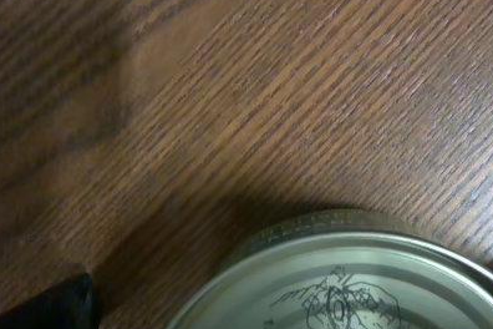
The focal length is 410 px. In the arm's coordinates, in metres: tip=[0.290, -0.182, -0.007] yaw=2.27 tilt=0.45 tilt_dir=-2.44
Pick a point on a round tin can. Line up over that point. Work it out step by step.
Round tin can: pixel (338, 295)
Spot straight below the gripper: (306, 295)
Error right in the picture ≈ 0.006 m
Error up in the picture ≈ 0.010 m
Picture right, in the arm's axes = (cos(yaw), sin(yaw)) = (cos(2.27), sin(2.27)) = (-0.644, 0.765)
Picture up, in the arm's axes = (-sin(yaw), cos(yaw)) = (-0.765, -0.644)
Move = error right × picture right + error up × picture up = 0.006 × (-0.644, 0.765) + 0.010 × (-0.765, -0.644) = (-0.012, -0.002) m
New position = tip + move = (0.290, -0.182) + (-0.012, -0.002) = (0.278, -0.184) m
Length of the move = √((-0.012)² + (-0.002)²) = 0.012 m
Lined up to begin with (within 0.02 m)? 0.012 < 0.02, so yes
